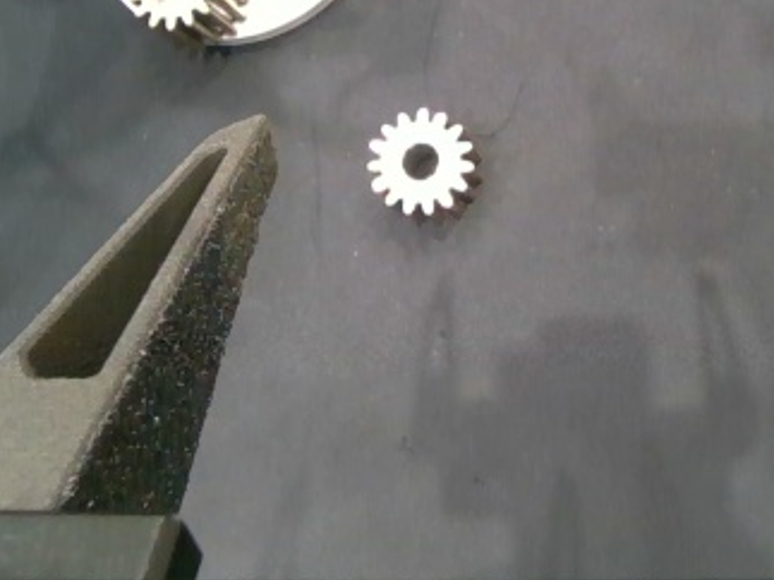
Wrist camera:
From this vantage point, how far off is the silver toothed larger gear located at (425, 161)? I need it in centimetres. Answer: 31.4 centimetres
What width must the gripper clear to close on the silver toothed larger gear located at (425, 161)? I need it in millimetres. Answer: 40 millimetres
